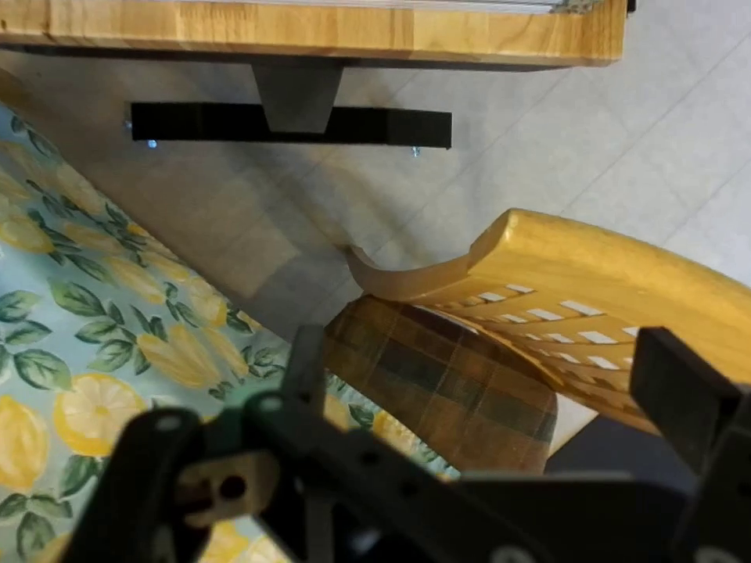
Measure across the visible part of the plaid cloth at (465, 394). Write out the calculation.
Actual size ≈ 40.0 cm
Endpoints: (349, 304), (546, 457)
Size in pixels = √((546 − 349)² + (457 − 304)²) = 249 px
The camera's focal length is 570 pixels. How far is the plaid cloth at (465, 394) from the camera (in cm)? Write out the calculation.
Depth = focal length × actual size ÷ size in pixels = 570 × 40.0 ÷ 249 = 91.6 cm
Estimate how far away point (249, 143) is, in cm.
123.0
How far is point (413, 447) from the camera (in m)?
0.861
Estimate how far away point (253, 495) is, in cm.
11.5
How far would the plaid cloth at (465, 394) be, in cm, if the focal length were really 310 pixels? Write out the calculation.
Depth = focal length × actual size ÷ size in pixels = 310 × 40.0 ÷ 249 = 49.8 cm
